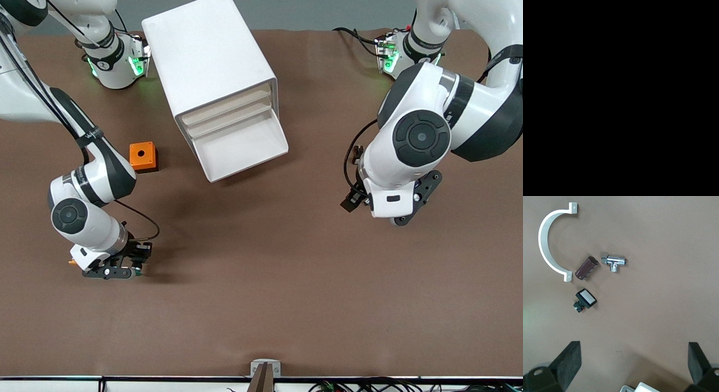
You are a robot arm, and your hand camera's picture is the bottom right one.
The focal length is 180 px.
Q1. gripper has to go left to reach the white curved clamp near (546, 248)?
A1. Yes.

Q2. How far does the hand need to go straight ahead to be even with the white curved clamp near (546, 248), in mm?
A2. 334 millimetres.

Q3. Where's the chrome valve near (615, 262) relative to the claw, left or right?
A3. Left.

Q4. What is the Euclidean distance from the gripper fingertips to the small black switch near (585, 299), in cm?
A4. 34.2 centimetres.

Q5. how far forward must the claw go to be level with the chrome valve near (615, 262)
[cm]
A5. 28.7 centimetres.

